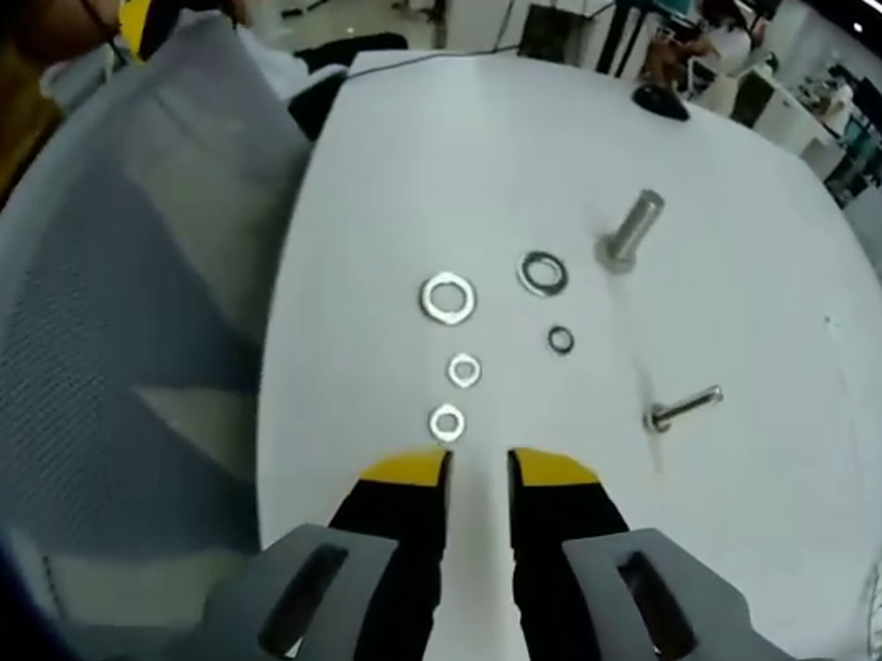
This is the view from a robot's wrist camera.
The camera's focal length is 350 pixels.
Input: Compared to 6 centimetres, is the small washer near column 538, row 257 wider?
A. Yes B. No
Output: B.
